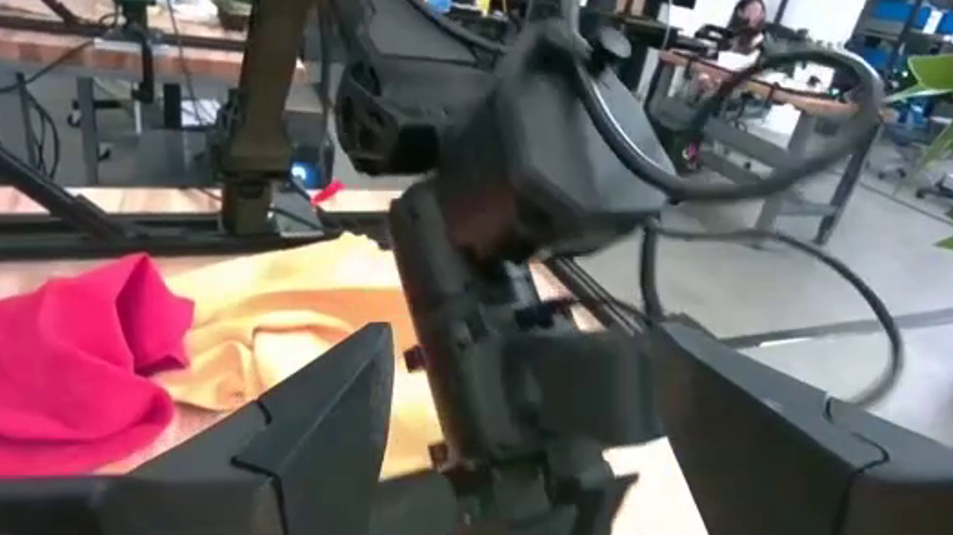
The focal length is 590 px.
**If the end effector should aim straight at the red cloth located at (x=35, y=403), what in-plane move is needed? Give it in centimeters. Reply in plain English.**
Go 32.3 centimeters left and 19.0 centimeters down.

